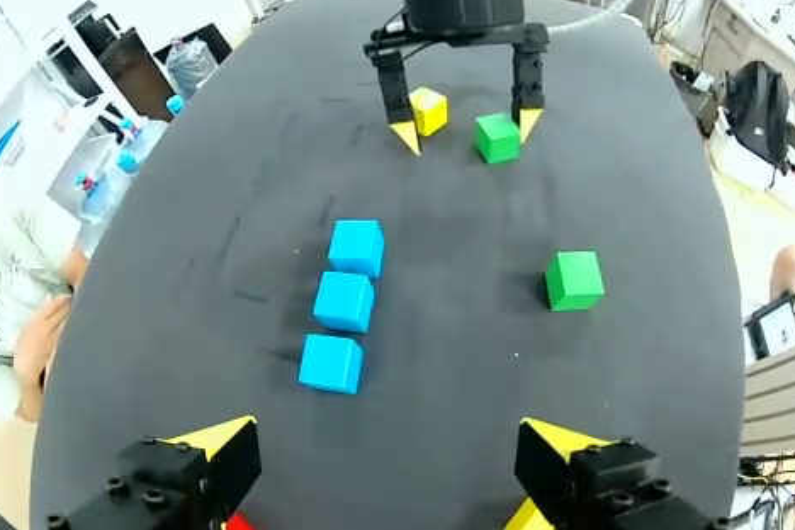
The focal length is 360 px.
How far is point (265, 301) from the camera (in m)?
0.263
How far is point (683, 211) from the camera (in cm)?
24.0
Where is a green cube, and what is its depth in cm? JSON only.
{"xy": [496, 131], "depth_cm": 25.9}
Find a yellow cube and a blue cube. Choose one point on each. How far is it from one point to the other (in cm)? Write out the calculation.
Yellow cube: pixel (432, 107), depth ≈ 28.0 cm
Blue cube: pixel (330, 360), depth ≈ 20.7 cm
Difference across the image ≈ 21.4 cm
Depth difference = 28.0 - 20.7 = 7.3 cm
Total distance = sqrt(difference across the image^2 + depth difference^2) = sqrt(21.4^2 + 7.3^2) = 22.6 cm
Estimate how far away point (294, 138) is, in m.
0.333
